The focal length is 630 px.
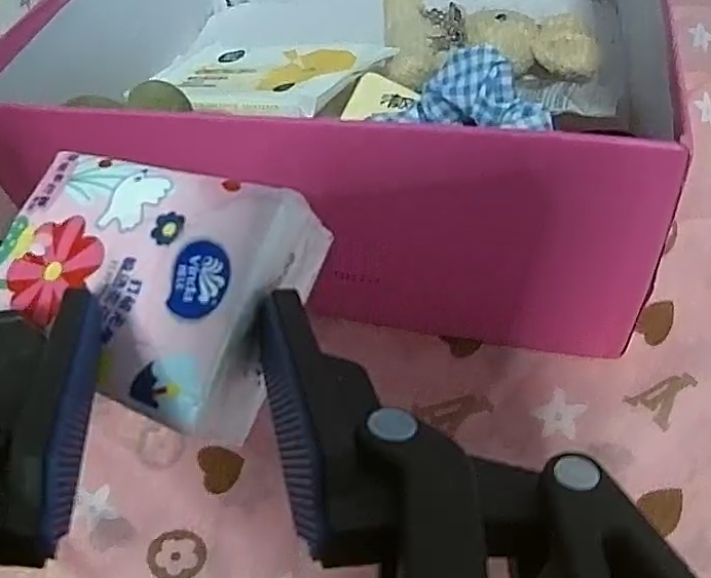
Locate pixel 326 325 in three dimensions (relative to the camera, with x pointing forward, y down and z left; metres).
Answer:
(0.260, 0.015, 0.012)

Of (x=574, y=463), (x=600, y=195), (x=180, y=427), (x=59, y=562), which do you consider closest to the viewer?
(x=574, y=463)

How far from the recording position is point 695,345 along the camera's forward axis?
21.9 centimetres

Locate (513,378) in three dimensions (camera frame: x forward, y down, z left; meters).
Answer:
(0.231, 0.034, -0.060)

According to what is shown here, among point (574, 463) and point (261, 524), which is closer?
point (574, 463)

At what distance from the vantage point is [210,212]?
0.418ft

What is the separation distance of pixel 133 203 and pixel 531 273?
4.94 inches

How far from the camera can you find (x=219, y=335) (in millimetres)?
118

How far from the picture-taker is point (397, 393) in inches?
9.29

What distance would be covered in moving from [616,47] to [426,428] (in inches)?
11.99

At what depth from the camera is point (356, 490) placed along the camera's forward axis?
0.269ft

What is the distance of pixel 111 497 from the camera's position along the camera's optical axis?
22.0cm

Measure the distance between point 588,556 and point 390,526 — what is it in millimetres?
26

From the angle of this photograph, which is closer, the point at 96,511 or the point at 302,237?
the point at 302,237

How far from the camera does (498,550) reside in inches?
3.18

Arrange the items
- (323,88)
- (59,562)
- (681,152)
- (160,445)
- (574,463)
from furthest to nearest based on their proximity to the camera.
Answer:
(323,88) → (160,445) → (59,562) → (681,152) → (574,463)

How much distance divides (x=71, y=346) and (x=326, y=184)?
0.369 ft

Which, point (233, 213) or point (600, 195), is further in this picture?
point (600, 195)

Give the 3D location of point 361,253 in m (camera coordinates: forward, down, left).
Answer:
(0.218, -0.012, -0.002)

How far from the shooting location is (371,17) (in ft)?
1.255

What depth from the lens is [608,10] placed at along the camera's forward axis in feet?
1.105

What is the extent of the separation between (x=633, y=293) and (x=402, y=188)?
0.277 ft

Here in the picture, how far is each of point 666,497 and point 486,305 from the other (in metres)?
0.097
